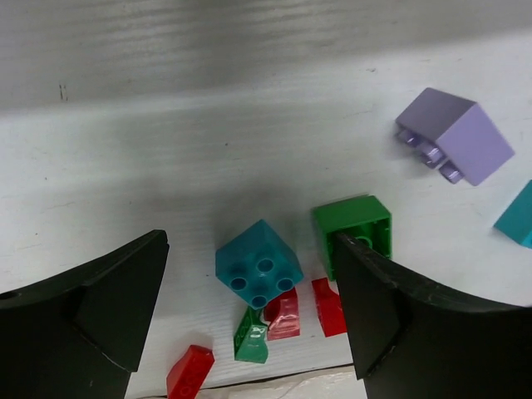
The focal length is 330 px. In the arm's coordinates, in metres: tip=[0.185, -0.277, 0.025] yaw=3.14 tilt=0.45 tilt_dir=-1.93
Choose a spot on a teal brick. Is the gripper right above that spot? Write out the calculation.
Teal brick: pixel (258, 263)
Going straight down, the gripper lands at: (243, 221)
Error right in the picture: about 0.004 m
Error up in the picture: about -0.011 m
Picture right, in the arm's axes = (cos(yaw), sin(yaw)) = (cos(3.14), sin(3.14)) = (-1.000, 0.002)
Picture up, in the arm's axes = (-sin(yaw), cos(yaw)) = (-0.002, -1.000)
Move = error right * picture right + error up * picture up = 0.004 * (-1.000, 0.002) + (-0.011) * (-0.002, -1.000) = (-0.004, 0.011) m
New position = tip + move = (0.185, -0.277) + (-0.004, 0.011) = (0.181, -0.266) m
Length of the move = sqrt((-0.004)^2 + 0.011^2) = 0.012 m
Lined up (within 0.02 m)? 0.012 < 0.02, so yes
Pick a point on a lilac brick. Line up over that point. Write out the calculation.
Lilac brick: pixel (453, 135)
Going straight down, the gripper lands at: (243, 221)
Error right in the picture: about 0.076 m
Error up in the picture: about 0.050 m
Picture right, in the arm's axes = (cos(yaw), sin(yaw)) = (cos(3.14), sin(3.14)) = (-1.000, 0.002)
Picture up, in the arm's axes = (-sin(yaw), cos(yaw)) = (-0.002, -1.000)
Move = error right * picture right + error up * picture up = 0.076 * (-1.000, 0.002) + 0.050 * (-0.002, -1.000) = (-0.076, -0.050) m
New position = tip + move = (0.185, -0.277) + (-0.076, -0.050) = (0.109, -0.327) m
Length of the move = sqrt((-0.076)^2 + (-0.050)^2) = 0.091 m
Lined up to begin with (within 0.02 m)? 0.091 >= 0.02, so no
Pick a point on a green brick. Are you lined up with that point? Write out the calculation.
Green brick: pixel (353, 229)
Going straight down, the gripper lands at: (243, 221)
Error right in the picture: about 0.049 m
Error up in the picture: about 0.003 m
Picture right, in the arm's axes = (cos(yaw), sin(yaw)) = (cos(3.14), sin(3.14)) = (-1.000, 0.002)
Picture up, in the arm's axes = (-sin(yaw), cos(yaw)) = (-0.002, -1.000)
Move = error right * picture right + error up * picture up = 0.049 * (-1.000, 0.002) + 0.003 * (-0.002, -1.000) = (-0.049, -0.003) m
New position = tip + move = (0.185, -0.277) + (-0.049, -0.003) = (0.136, -0.280) m
Length of the move = sqrt((-0.049)^2 + (-0.003)^2) = 0.049 m
Lined up (within 0.02 m)? 0.049 >= 0.02, so no
